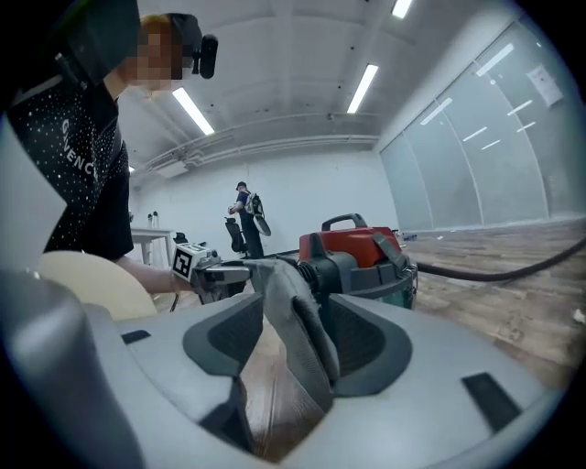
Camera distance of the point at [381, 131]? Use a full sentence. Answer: From where the picture was taken, the point at [381, 131] is about 121.3 in away.
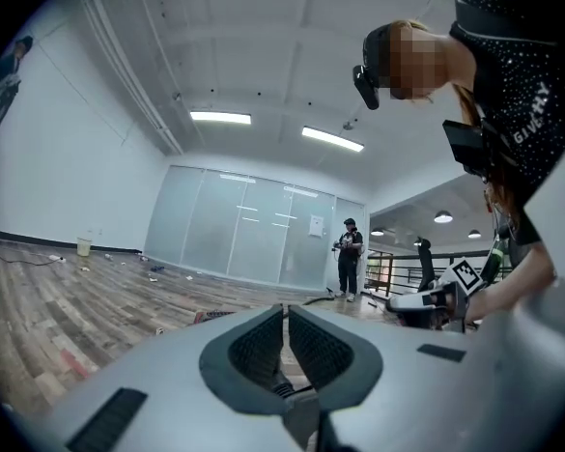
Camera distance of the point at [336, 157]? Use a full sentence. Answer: From where the picture was taken, the point at [336, 157] is about 152.0 in away.
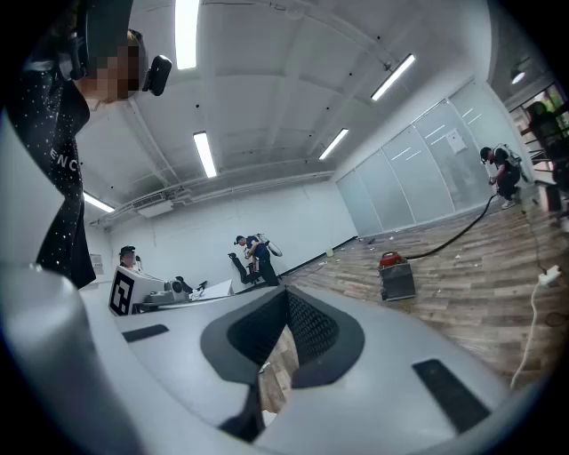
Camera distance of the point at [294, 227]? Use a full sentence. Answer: From where the picture was taken, the point at [294, 227] is about 176.9 in away.
